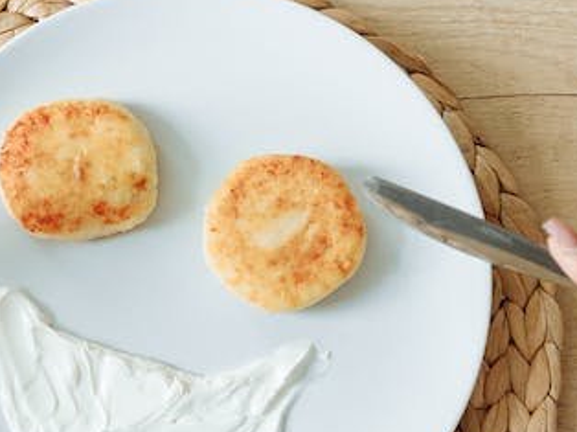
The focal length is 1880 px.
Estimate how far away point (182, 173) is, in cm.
87.8
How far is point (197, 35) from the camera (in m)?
0.87
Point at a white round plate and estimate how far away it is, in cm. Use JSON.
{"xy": [171, 293], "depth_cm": 87.5}
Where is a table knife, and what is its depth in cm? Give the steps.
Pixel: (463, 230)
Edges: (364, 184), (570, 280)
Span in the image = sqrt((570 - 364)**2 + (280 - 184)**2) = 227 px
True span ~ 10.0 cm
Depth = focal length * true span / span in the image = 1880 * 10.0 / 227 = 82.8 cm
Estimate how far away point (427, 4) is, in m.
0.90
